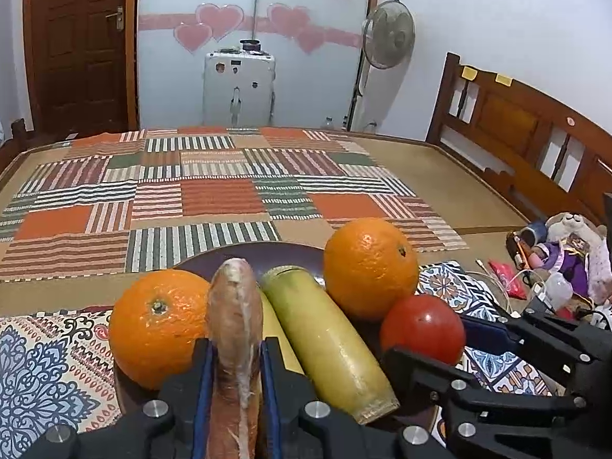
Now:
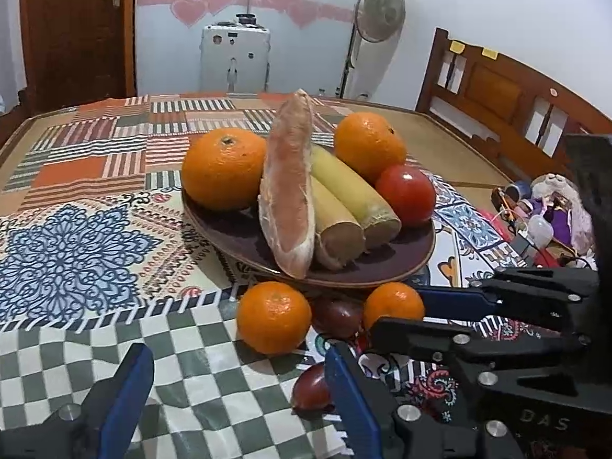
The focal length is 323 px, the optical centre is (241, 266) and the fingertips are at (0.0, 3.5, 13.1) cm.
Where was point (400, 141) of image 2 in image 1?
[411, 265]
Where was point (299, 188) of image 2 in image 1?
[230, 425]
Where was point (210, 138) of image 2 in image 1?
[140, 299]
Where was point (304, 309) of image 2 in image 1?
out of view
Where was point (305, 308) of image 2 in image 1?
out of view
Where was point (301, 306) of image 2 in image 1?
out of view
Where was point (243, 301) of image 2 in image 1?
out of view
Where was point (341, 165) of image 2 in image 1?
[330, 309]
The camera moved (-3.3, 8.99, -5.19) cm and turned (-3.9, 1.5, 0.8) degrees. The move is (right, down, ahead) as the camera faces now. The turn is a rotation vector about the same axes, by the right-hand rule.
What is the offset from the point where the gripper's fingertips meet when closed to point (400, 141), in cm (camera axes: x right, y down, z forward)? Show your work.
Match in image 1: (411, 265)
Lens distortion: too large to triangulate
Estimated depth ≈ 23.1 cm
Right of the camera ≈ 13.4 cm
Down from the camera ≈ -10.4 cm
Offset = (right, down, depth) - fingertips = (13.4, -10.4, 23.1) - (0.0, 3.5, 13.1) = (13.4, -13.9, 10.0) cm
Would closing now pinch that exact spot? no
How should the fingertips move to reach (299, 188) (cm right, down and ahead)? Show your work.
Match in image 1: (230, 425)
Lens distortion: large, but it has little effect on this depth
With the camera's turn undone = (230, 425) rotated by (3.9, -1.5, -0.8) degrees = (224, 399)
Disparity in y = 399 - 188 = 211 px
Pixels from centre = 399 - 266 = 133 px
Depth = (focal length * move down - pixels from centre * move ahead) / disparity = (323 * 8.99 - 133 * (-5.19)) / 211 = (2903.77 - (-690.27)) / 211 = 3594.04 / 211 = 17.0 cm
Right of the camera ≈ 3.2 cm
Down from the camera ≈ -4.3 cm
Offset = (right, down, depth) - fingertips = (3.2, -4.3, 17.0) - (0.0, 3.5, 13.1) = (3.2, -7.8, 3.9) cm
Would closing now pinch that exact spot? no
